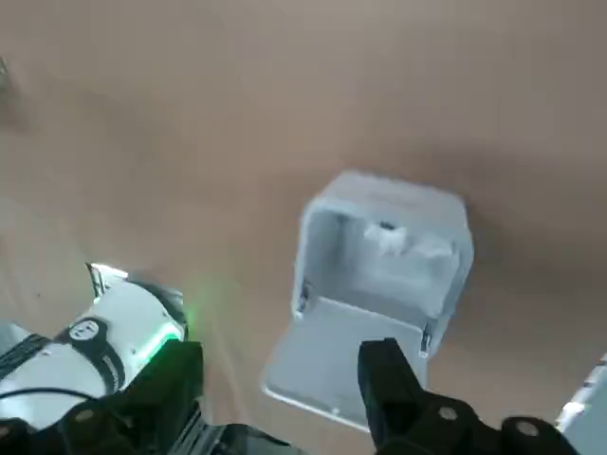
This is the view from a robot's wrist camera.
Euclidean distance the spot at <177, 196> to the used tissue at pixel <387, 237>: 29.9 centimetres
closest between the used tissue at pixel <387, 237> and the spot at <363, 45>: the spot at <363, 45>
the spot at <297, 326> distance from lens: 39.2 centimetres
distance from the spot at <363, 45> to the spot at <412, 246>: 22.2 centimetres
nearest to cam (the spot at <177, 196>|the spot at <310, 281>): the spot at <310, 281>
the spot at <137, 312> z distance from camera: 57.4 centimetres
